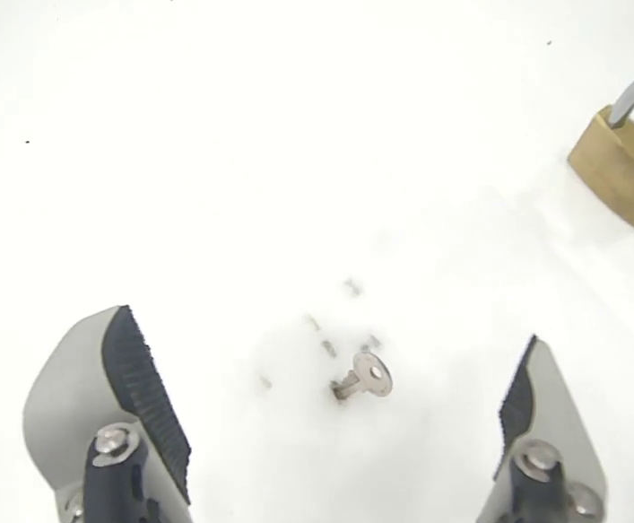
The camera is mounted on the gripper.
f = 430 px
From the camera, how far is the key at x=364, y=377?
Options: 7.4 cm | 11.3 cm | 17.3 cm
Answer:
17.3 cm
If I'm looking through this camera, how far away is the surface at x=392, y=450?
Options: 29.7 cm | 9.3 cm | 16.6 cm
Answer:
16.6 cm
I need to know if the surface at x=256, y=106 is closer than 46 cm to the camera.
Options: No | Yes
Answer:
Yes
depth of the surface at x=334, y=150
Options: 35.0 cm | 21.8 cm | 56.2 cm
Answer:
21.8 cm
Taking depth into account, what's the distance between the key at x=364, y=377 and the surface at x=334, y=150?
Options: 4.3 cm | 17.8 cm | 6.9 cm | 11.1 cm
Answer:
11.1 cm
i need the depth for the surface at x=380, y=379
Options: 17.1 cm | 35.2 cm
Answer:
17.1 cm
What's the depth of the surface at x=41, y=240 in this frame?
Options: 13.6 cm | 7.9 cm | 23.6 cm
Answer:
23.6 cm
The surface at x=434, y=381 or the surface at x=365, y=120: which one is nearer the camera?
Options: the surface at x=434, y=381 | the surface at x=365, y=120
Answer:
the surface at x=434, y=381
